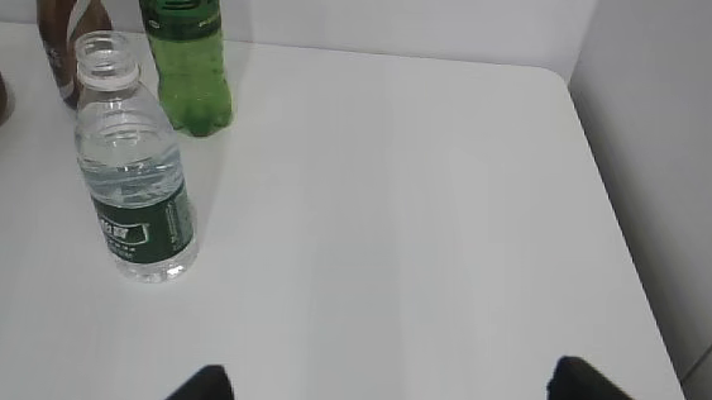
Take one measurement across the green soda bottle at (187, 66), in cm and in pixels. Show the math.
Real span ≈ 4.9 cm
Opposite edges: (159, 70), (223, 62)
Span in pixels = √((223 − 159)² + (70 − 62)²) = 64 px
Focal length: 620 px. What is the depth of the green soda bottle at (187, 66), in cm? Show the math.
Depth = focal length × real span ÷ span in pixels = 620 × 4.9 ÷ 64 = 47.5 cm
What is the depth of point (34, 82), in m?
0.559
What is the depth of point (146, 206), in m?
0.381
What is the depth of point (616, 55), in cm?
60.1
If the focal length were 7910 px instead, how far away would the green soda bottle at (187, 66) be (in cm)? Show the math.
Depth = focal length × real span ÷ span in pixels = 7910 × 4.9 ÷ 64 = 605.6 cm
